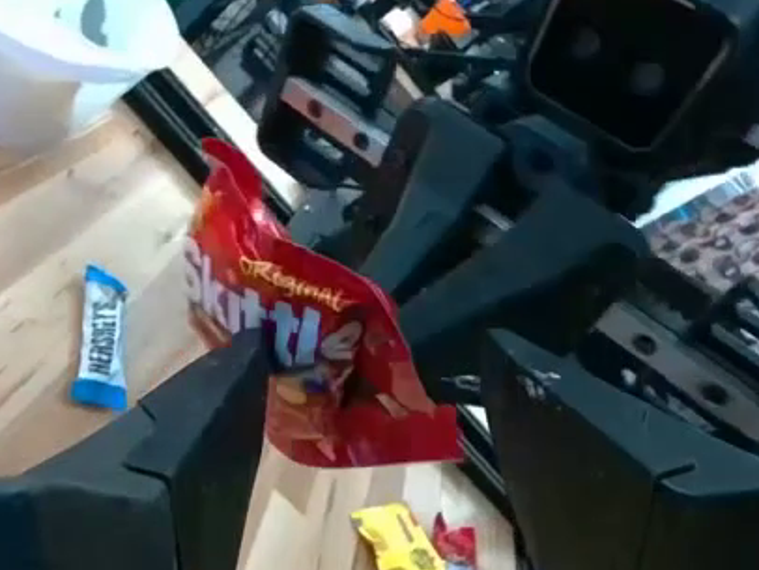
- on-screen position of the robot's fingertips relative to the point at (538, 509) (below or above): above
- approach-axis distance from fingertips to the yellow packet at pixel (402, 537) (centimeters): 29.1
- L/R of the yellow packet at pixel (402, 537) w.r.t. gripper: right
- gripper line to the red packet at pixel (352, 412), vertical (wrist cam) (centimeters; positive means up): -1.2
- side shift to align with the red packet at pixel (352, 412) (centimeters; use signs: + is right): -0.5
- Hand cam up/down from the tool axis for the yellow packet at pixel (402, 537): down
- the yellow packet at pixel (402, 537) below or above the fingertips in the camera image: below
